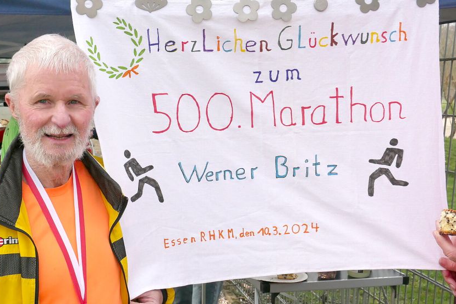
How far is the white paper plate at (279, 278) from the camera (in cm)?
254.5
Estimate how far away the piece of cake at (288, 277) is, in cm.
255.9
